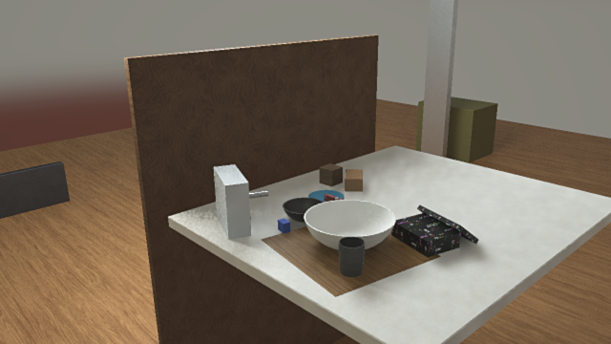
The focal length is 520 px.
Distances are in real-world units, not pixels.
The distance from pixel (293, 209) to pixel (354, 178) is 22.9 centimeters.
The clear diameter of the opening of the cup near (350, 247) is 4.7 centimeters.
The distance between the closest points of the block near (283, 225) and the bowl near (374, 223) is 5.2 centimeters.
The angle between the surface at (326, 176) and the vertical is 0°.
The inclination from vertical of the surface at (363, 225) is 53°.
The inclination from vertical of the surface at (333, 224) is 51°.
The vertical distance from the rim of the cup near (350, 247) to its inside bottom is 6.1 centimeters.
